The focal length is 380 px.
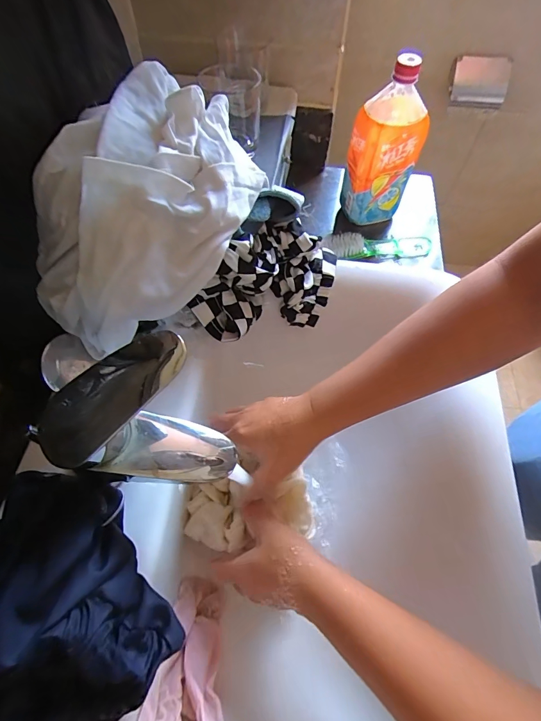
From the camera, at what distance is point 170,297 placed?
0.32 meters

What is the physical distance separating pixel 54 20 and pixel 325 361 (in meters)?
0.46

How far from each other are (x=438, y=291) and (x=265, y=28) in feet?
1.57

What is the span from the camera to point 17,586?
0.22 meters

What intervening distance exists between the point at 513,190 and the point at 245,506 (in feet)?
4.48

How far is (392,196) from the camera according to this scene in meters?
0.59

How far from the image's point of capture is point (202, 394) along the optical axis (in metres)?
0.40

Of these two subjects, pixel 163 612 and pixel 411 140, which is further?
pixel 411 140

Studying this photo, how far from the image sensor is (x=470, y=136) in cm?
108.6

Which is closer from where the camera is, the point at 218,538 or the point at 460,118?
the point at 218,538

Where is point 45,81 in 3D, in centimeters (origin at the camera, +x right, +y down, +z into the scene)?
(-20.3, -25.3, 34.0)

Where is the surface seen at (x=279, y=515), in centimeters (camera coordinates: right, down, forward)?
(0.9, 15.6, 37.8)

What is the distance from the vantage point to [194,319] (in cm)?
38.8

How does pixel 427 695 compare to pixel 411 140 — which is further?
pixel 411 140

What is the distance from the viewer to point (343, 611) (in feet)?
0.86

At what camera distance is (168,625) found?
0.819 feet

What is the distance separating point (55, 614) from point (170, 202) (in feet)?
0.93

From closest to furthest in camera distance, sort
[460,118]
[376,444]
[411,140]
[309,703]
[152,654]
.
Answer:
[152,654] → [309,703] → [376,444] → [411,140] → [460,118]

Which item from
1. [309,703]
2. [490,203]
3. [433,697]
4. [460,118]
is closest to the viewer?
[433,697]

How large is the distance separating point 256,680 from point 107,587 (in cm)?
19.9

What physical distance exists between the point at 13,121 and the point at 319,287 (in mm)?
316

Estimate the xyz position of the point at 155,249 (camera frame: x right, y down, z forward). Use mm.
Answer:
(-94, -91, 306)

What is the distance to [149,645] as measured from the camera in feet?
0.78
